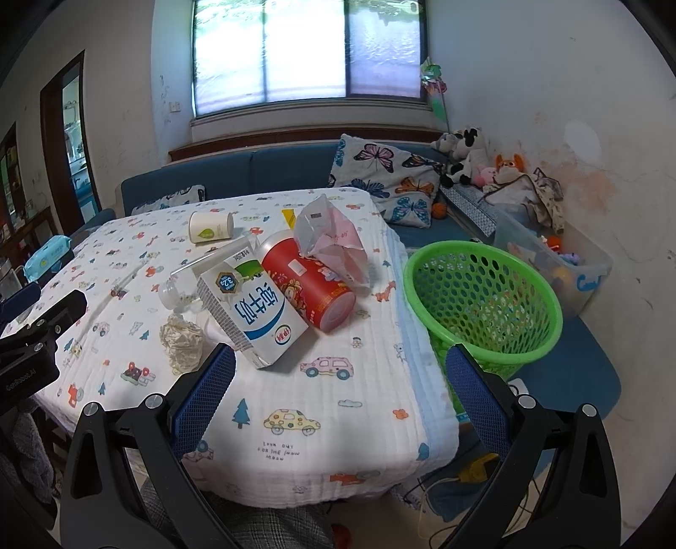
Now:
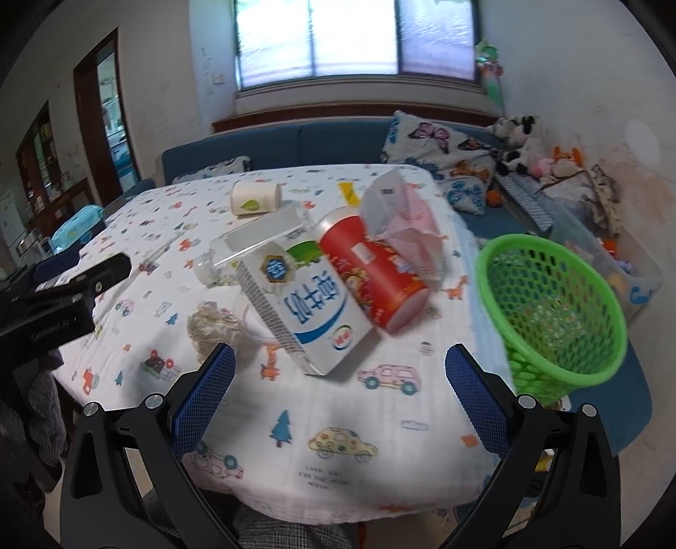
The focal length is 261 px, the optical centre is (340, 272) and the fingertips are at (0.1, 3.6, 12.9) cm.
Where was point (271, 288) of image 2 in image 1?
[224, 297]
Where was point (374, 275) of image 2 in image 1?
[306, 284]
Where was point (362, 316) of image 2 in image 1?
[299, 318]
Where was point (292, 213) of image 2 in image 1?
[241, 238]
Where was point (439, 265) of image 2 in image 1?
[366, 274]
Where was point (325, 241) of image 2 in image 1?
[266, 260]
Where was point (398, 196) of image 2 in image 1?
[325, 218]
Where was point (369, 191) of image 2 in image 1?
[300, 216]
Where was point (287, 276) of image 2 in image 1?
[236, 288]
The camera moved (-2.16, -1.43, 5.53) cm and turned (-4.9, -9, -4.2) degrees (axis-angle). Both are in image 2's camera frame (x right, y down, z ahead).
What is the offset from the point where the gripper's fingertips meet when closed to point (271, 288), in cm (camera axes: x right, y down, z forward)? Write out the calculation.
Match in image 1: (224, 297)
Lens distortion: too large to triangulate
Depth by eye ≈ 18.0 cm
Right of the camera = (x − centre x) × depth ÷ focal length = (271 − 340) × 18.0 ÷ 261 = -4.8 cm
Down from the camera = (y − centre y) × depth ÷ focal length = (288 − 272) × 18.0 ÷ 261 = 1.1 cm
Offset = (right, down, depth) − fingertips = (-4.8, 1.1, 18.0) − (0.1, 3.6, 12.9) = (-4.9, -2.5, 5.1) cm
If I closed now, would that point be between the fingertips? no
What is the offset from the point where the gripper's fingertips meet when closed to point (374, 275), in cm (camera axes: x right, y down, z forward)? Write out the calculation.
Match in image 1: (306, 284)
Lens distortion: small
Without the rotation = (306, 284) rotated by (4.9, 9, 4.2) degrees = (347, 261)
Shift in x = 347 − 374 = -27 px
Pixels from centre = 347 − 340 = 7 px
Depth = (focal length × move right − pixels from centre × move ahead) ÷ shift = (261 × (-2.16) − 7 × 5.53) ÷ (-27) = (-563.76 − 38.71) ÷ (-27) = -602.47 ÷ (-27) = 22.3 cm
Right of the camera = (x − centre x) × depth ÷ focal length = (374 − 340) × 22.3 ÷ 261 = 2.9 cm
Down from the camera = (y − centre y) × depth ÷ focal length = (275 − 272) × 22.3 ÷ 261 = 0.3 cm
Offset = (right, down, depth) − fingertips = (2.9, 0.3, 22.3) − (0.1, 3.6, 12.9) = (2.8, -3.3, 9.4) cm
If I closed now, would that point be between the fingertips? no
